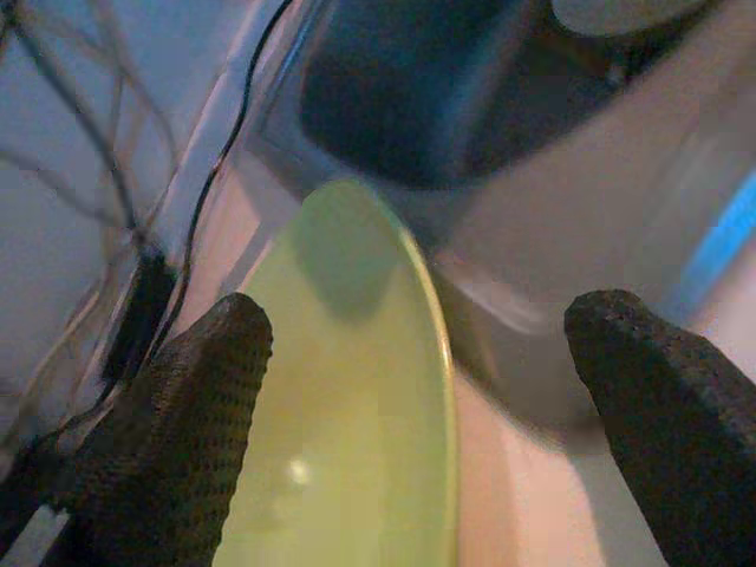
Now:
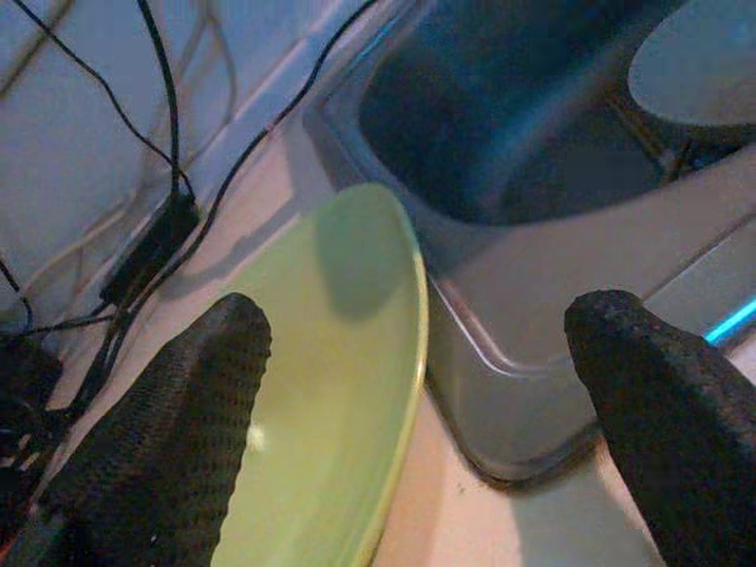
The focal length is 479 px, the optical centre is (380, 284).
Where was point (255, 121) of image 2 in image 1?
[202, 161]
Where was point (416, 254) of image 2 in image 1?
[403, 236]
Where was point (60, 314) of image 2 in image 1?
[66, 415]
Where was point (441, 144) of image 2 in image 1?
[391, 129]
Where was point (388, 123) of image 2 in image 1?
[332, 123]
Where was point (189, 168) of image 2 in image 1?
[150, 230]
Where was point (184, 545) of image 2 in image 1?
on the gripper
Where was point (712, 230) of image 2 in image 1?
[702, 106]
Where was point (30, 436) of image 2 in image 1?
hidden
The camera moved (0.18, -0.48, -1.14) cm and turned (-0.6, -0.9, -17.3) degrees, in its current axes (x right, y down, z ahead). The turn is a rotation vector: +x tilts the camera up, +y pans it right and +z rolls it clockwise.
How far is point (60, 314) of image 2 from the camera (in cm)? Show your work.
Same point in image 1: (66, 415)
Lens distortion: small
Corrected for the turn = (66, 415) rotated by (0.6, 0.9, 17.3) degrees = (54, 312)
Shift in x = 54 - 60 = -6 px, too small to triangulate
Estimated depth: about 55.9 cm
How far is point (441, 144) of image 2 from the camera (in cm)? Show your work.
Same point in image 1: (391, 129)
Lens distortion: small
Corrected for the turn = (391, 129) rotated by (0.6, 0.9, 17.3) degrees = (445, 135)
Shift in y = 135 - 144 = -9 px, too small to triangulate
Estimated depth: about 42.4 cm
